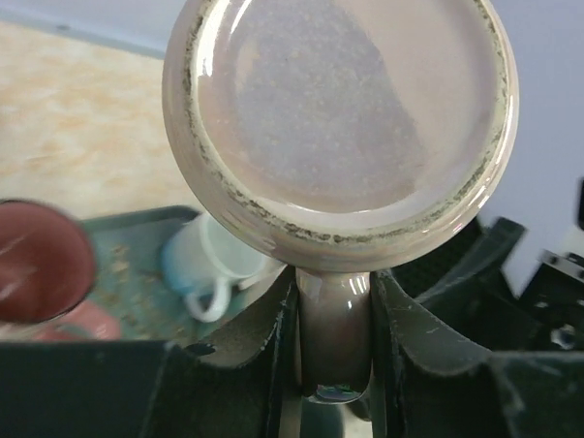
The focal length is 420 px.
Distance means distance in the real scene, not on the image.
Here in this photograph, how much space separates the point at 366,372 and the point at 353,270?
32mm

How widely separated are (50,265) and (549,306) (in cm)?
36.6

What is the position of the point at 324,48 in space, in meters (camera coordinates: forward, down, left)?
(0.100, -0.041, -0.008)

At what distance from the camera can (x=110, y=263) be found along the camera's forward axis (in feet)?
1.496

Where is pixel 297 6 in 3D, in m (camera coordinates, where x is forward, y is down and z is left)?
(0.100, -0.051, -0.002)

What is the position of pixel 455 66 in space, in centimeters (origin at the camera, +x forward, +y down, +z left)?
(9.8, -3.7, -4.0)

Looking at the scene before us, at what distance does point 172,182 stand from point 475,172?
51.1 cm

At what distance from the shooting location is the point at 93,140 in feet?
1.666

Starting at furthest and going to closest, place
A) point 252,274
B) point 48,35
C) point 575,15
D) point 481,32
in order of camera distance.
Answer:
point 575,15 > point 48,35 > point 252,274 > point 481,32

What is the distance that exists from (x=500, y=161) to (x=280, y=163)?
0.173 ft

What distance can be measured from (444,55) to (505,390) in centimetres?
8.6

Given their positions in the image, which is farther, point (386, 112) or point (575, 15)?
point (575, 15)

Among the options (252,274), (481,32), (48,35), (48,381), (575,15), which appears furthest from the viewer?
(575,15)

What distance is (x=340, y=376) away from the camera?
0.111m

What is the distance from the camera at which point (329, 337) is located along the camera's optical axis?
110 mm

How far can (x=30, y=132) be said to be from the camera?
459mm

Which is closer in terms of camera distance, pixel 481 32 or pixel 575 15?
pixel 481 32

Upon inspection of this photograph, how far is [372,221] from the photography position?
9.5 centimetres

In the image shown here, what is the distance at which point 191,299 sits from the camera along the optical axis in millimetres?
475

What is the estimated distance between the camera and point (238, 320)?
93 mm

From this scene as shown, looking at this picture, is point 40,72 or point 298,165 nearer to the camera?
point 298,165

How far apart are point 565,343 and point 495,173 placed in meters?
0.212

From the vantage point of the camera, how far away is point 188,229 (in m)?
0.466
